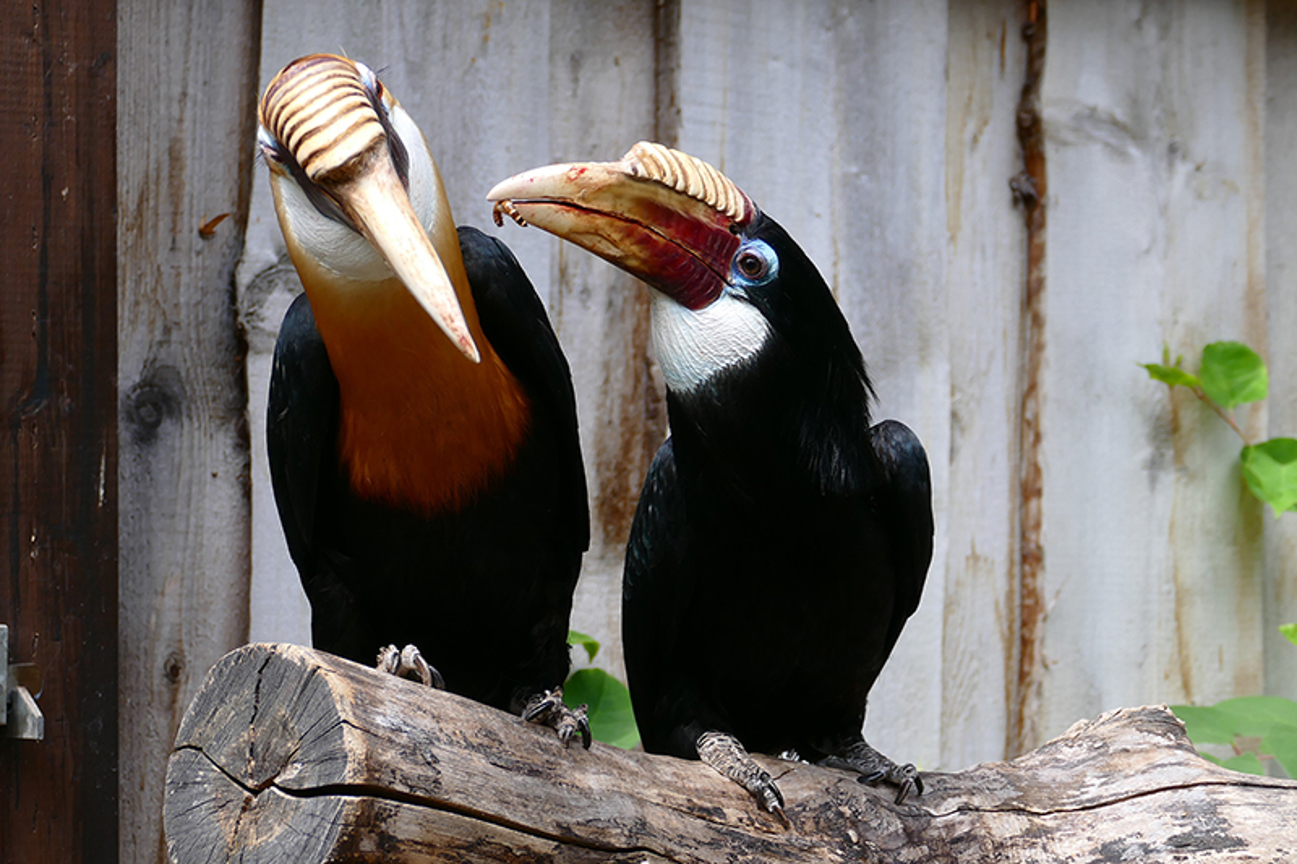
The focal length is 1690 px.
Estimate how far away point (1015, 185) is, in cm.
151.6
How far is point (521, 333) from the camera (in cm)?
114.3
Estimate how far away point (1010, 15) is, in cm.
150.6
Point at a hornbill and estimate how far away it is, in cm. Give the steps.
Position in the image: (419, 410)
Edges: (321, 55), (501, 707)
Apparent size = sqrt((501 - 321)^2 + (707 - 55)^2) = 676 px
Physical size: about 45.0 cm
Distance from the camera = focal length * physical size / apparent size = 1690 * 45.0 / 676 = 112.5 cm
